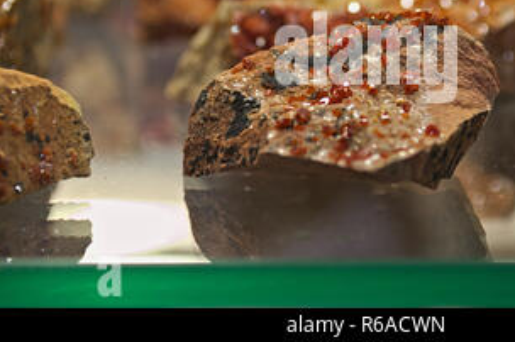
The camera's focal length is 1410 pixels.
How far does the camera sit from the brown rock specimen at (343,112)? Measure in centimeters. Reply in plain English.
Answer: From the viewpoint of this photo, the brown rock specimen at (343,112) is 32 cm away.
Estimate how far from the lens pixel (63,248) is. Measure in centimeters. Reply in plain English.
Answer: From the lens, pixel (63,248) is about 30 cm away.
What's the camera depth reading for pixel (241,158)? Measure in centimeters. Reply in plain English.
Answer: In camera coordinates, pixel (241,158) has a depth of 32 cm.
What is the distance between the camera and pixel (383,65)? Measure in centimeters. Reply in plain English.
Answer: The camera sees pixel (383,65) at a depth of 33 cm.
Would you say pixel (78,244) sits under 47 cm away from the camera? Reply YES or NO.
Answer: YES
